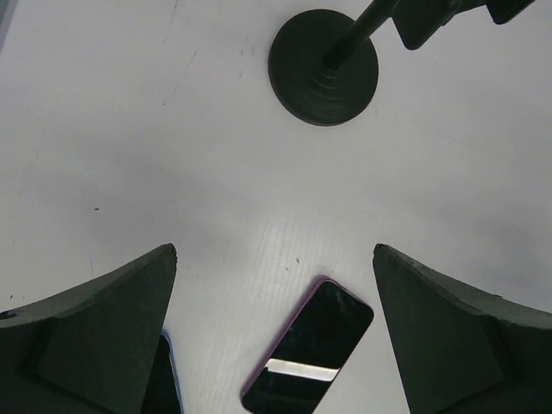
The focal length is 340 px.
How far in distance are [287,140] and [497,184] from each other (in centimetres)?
25.3

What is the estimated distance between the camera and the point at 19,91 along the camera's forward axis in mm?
276

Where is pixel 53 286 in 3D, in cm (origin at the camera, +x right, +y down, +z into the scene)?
(-18.8, 6.2, 28.1)

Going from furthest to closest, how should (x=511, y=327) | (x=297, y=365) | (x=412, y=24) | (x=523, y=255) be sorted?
1. (x=523, y=255)
2. (x=297, y=365)
3. (x=412, y=24)
4. (x=511, y=327)

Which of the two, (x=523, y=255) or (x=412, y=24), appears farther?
(x=523, y=255)

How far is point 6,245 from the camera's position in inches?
10.75

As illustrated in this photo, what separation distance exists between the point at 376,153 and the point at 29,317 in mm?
330

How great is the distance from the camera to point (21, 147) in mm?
276

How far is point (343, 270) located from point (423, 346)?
244 millimetres

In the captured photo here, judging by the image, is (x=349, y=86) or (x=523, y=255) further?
(x=523, y=255)

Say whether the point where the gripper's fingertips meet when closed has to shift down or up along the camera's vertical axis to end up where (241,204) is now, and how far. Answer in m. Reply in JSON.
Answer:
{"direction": "up", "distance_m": 0.024}

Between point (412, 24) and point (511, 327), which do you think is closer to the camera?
point (511, 327)

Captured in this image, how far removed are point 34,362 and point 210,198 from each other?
9.87 inches

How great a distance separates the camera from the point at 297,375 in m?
0.324

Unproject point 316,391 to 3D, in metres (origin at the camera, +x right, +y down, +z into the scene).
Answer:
(0.038, 0.174, 0.328)

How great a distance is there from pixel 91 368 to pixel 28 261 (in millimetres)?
250

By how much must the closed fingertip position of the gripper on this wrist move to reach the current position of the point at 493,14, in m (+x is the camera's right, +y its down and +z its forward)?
(0.122, -0.127, 0.037)

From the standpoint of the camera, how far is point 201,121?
1.016ft

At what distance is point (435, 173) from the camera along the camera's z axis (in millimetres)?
367

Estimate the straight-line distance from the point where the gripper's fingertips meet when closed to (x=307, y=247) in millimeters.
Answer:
186

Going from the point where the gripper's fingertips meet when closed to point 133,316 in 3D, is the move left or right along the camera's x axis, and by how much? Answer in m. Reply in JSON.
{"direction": "left", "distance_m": 0.044}

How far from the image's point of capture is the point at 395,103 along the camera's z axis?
0.356 meters

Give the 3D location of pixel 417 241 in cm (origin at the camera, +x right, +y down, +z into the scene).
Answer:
(14.9, 3.1, 36.0)

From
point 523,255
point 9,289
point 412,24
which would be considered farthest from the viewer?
point 523,255

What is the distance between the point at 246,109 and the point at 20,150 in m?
0.193

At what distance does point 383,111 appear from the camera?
35.3 centimetres

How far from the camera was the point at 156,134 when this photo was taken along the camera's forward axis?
0.986ft
